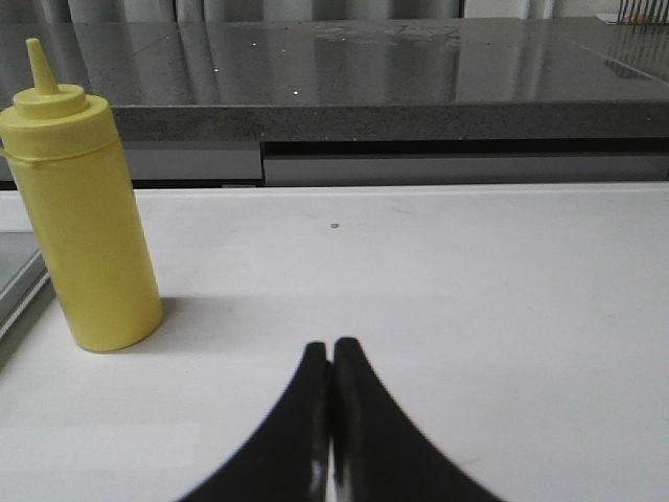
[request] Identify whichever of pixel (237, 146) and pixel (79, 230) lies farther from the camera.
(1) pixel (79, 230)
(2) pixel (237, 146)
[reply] 2
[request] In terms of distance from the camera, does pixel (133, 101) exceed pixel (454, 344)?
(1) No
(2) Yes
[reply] 2
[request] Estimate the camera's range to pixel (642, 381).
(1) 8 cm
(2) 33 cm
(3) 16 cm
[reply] 2
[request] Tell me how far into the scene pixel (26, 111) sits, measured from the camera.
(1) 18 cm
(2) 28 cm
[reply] 2
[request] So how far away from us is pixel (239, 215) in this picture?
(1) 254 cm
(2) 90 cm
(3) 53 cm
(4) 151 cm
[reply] 3
